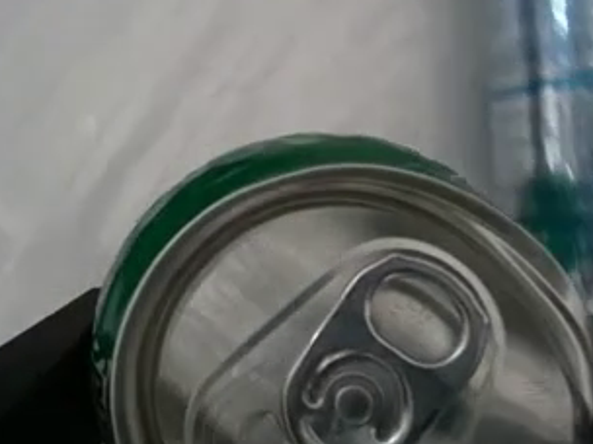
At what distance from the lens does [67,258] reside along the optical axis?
180 mm

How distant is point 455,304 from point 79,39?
14.8 cm

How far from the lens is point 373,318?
75 mm

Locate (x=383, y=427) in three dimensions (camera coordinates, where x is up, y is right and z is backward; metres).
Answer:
(-0.024, 0.010, -0.074)

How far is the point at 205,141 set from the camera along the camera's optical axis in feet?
0.605

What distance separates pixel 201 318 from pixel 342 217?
0.82 inches

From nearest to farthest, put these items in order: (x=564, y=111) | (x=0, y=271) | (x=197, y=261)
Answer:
(x=197, y=261) → (x=564, y=111) → (x=0, y=271)

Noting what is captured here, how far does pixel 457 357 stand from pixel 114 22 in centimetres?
15.0

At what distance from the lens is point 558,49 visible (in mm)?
156

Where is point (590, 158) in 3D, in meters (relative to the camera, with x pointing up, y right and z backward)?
(0.015, 0.068, -0.153)

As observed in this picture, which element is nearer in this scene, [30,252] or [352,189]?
[352,189]

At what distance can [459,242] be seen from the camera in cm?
7.8

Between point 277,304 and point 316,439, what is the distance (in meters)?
0.016

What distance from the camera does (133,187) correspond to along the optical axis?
18.2 centimetres

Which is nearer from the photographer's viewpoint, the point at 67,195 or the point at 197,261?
the point at 197,261

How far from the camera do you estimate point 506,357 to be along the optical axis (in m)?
0.076

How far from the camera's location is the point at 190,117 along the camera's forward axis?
18.4 cm

